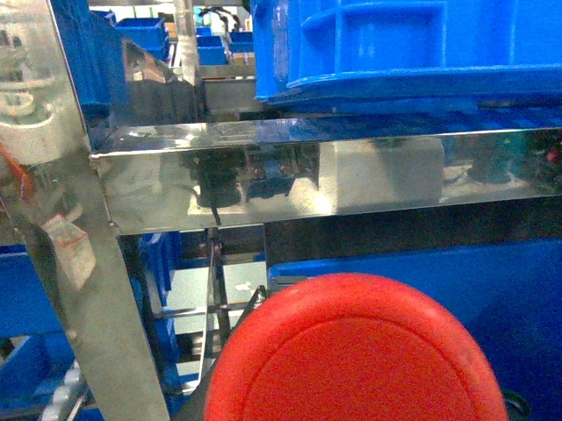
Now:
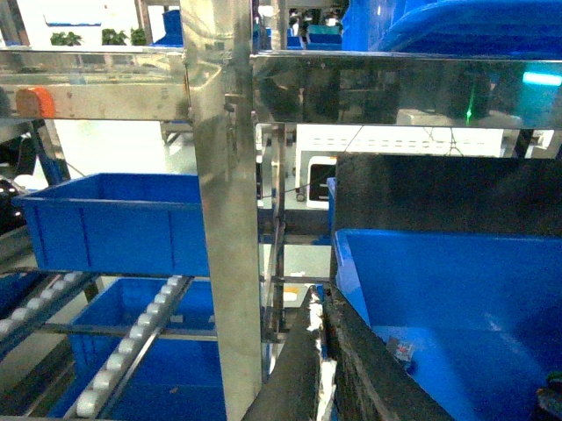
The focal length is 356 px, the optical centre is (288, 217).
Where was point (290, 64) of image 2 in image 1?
[150, 161]
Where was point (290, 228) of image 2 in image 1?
[227, 248]
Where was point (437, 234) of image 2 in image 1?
[373, 258]
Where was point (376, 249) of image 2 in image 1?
hidden
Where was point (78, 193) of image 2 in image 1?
out of view
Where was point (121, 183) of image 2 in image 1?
hidden
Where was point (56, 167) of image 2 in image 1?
out of view
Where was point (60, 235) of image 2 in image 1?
out of view
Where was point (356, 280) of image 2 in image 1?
hidden
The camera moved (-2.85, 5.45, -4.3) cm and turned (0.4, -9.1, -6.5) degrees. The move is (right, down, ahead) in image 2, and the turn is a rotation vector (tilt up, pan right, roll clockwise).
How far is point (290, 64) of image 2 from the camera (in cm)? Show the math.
Match in image 1: (150, 161)
Lens distortion: small
With the camera's turn undone = (150, 161) rotated by (-0.4, 9.1, 6.5) degrees = (218, 155)
Shift in y = 155 - 64 = 91 px
Pixels from centre = 155 - 217 = -62 px
Depth = (focal length * move down - pixels from centre * move ahead) / shift = (356 * 5.45 - (-62) * (-4.3)) / 91 = (1940.2 - 266.6) / 91 = 1673.6 / 91 = 18.4 cm
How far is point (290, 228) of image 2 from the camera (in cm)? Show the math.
Match in image 1: (227, 248)
Lens distortion: small
With the camera's turn undone = (227, 248) rotated by (-0.4, 9.1, 6.5) degrees = (281, 246)
Shift in y = 246 - 228 = 18 px
Pixels from centre = 246 - 217 = 29 px
Depth = (focal length * move down - pixels from centre * move ahead) / shift = (356 * 5.45 - 29 * (-4.3)) / 18 = (1940.2 - (-124.7)) / 18 = 2064.9 / 18 = 114.7 cm
